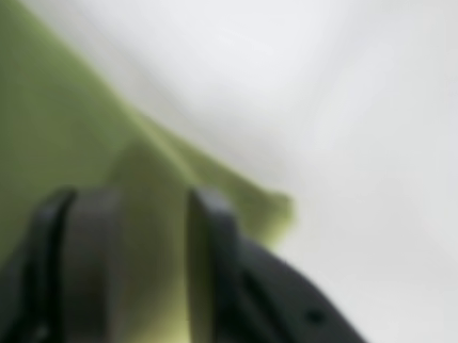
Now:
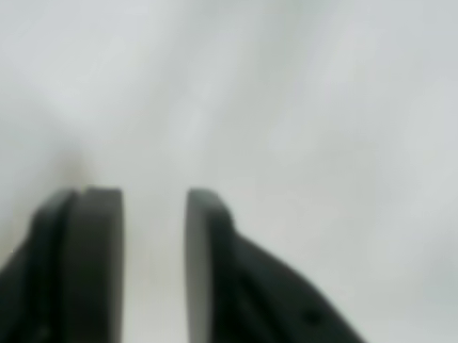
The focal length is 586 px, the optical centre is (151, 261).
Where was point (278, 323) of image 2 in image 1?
on the gripper
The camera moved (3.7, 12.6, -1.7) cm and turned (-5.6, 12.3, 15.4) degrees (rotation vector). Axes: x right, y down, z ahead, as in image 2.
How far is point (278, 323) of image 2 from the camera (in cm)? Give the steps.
Match in image 1: it moves with the camera, so can't triangulate
Estimated depth: about 8.1 cm
